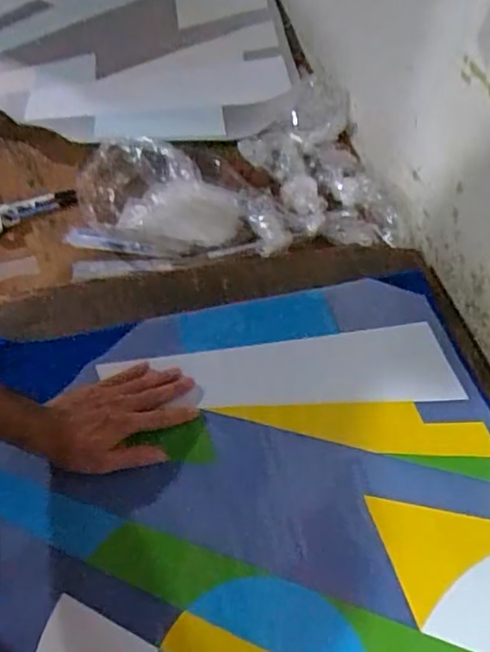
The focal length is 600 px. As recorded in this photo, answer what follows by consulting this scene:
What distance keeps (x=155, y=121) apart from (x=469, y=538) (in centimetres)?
72.5

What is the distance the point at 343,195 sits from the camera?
90.4cm

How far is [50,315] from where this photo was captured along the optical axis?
745mm

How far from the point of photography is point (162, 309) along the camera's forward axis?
771mm

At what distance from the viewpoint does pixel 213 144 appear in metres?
0.936

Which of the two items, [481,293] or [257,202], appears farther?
[257,202]

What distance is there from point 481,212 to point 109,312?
47.7 centimetres

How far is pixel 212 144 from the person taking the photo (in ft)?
3.063

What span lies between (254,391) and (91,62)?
2.208 ft

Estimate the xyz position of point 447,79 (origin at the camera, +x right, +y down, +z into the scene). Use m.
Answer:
(0.249, -0.302, 0.769)

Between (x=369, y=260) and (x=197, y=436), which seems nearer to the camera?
(x=197, y=436)

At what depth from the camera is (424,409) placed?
27.50 inches

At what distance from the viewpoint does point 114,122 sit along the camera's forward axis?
0.916 meters

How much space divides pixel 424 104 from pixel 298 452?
50.6 cm

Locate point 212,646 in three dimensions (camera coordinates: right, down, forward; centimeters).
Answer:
(-3.0, 29.1, 52.5)

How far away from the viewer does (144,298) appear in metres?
0.788

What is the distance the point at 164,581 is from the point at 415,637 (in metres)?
0.243

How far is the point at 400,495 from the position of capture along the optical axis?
633mm

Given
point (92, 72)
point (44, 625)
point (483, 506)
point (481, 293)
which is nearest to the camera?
point (44, 625)

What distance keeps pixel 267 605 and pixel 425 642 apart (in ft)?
0.500

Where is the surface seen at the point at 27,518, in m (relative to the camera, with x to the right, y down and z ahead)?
(-0.209, 0.186, 0.562)

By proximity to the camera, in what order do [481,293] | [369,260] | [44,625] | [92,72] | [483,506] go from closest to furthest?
[44,625], [483,506], [481,293], [369,260], [92,72]

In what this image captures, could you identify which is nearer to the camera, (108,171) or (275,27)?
(108,171)
